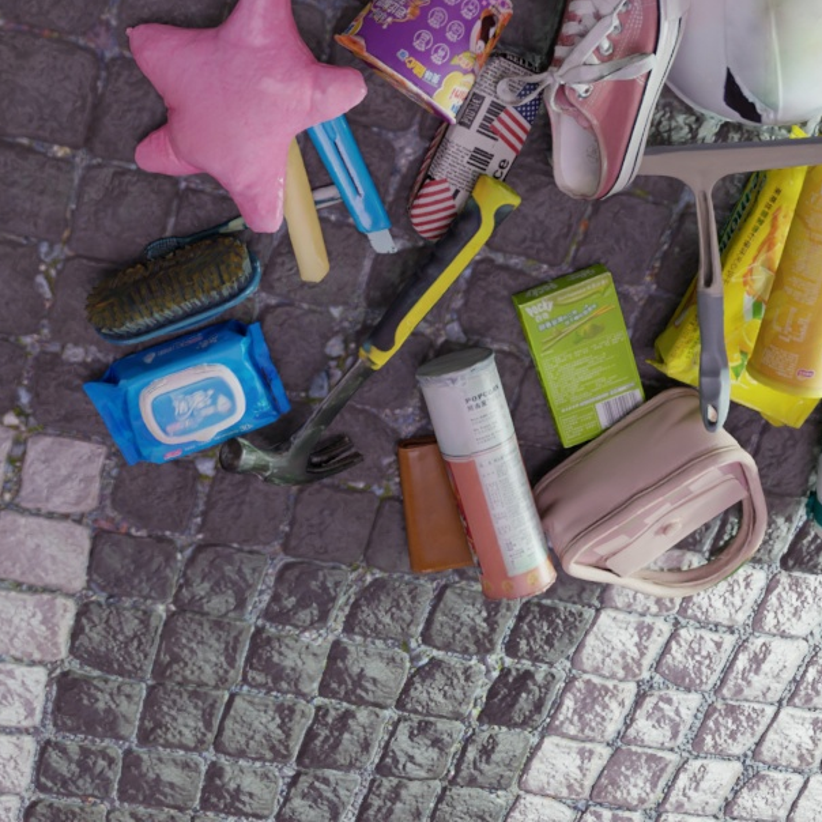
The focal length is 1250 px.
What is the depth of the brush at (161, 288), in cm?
101.0
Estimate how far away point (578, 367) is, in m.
1.096
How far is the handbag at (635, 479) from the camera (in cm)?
116.5
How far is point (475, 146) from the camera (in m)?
0.974
